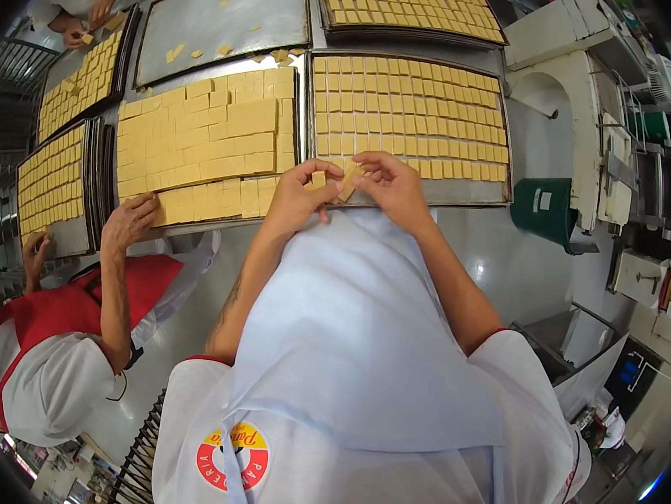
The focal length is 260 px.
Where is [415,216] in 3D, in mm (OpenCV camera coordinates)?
(112, -50, 345)

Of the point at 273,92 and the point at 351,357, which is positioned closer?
the point at 351,357

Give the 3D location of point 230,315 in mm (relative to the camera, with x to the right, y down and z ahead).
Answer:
(-150, 91, 339)

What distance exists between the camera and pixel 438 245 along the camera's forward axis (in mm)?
341

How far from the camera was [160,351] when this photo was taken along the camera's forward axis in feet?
4.499

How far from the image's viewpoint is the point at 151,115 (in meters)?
0.376

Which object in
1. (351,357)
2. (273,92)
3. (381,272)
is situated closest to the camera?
(351,357)

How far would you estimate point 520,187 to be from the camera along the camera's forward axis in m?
1.222

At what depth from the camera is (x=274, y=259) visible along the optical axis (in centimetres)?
36.2

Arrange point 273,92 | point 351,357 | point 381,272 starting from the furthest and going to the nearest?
point 273,92 > point 381,272 > point 351,357

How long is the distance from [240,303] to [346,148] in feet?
1.045

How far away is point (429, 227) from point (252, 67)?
0.467 m

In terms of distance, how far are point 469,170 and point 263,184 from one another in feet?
1.356

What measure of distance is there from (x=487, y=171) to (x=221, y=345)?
1.948 feet

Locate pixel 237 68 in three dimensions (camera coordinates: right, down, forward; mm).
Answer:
(-206, -382, 411)

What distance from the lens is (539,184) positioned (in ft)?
3.553

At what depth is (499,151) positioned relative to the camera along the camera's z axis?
45.8cm

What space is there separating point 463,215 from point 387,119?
1.132 meters

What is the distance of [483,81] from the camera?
41.3 cm

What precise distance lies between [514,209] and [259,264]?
5.294 ft

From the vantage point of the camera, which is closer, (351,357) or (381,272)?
(351,357)

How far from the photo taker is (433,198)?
0.482 meters
